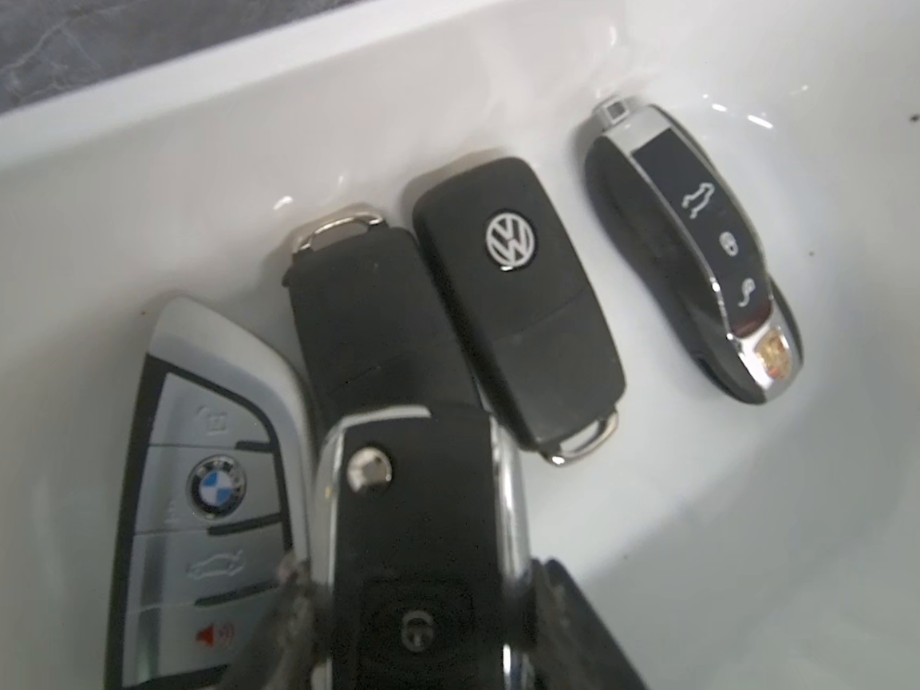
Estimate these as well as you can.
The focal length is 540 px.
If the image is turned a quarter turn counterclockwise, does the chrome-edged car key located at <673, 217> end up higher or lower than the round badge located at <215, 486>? Higher.
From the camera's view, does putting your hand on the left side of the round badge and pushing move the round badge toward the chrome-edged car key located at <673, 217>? Yes.
